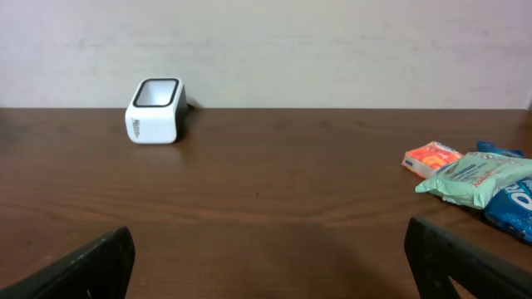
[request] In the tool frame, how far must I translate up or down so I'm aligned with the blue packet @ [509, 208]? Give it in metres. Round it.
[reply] 0.12 metres down
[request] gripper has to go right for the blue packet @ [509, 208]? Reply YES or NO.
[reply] YES
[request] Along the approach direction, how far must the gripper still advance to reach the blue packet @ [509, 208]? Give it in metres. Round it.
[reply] 0.18 metres
